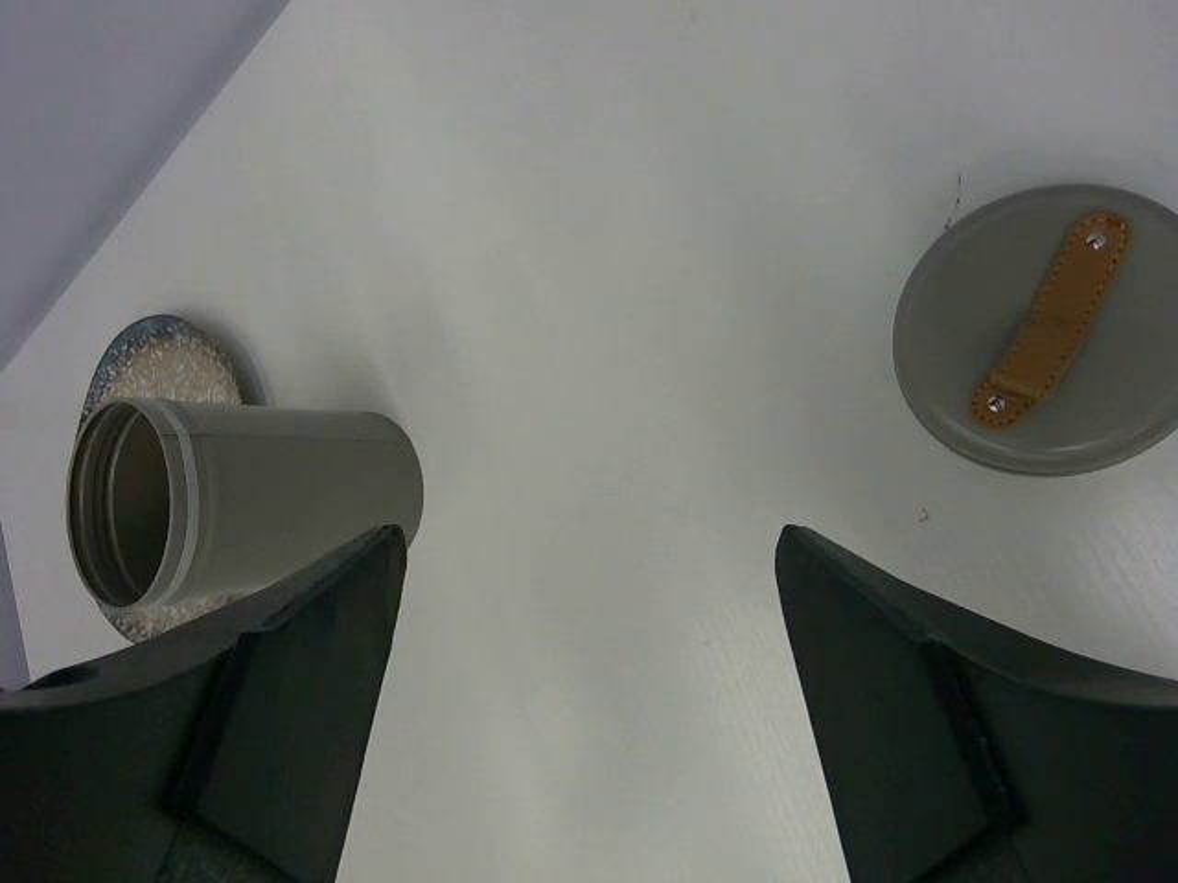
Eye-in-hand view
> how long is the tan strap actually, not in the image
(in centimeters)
8.2 centimeters
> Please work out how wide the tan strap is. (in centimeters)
2.0 centimeters
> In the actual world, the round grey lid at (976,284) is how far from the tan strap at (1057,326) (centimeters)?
3.4 centimeters
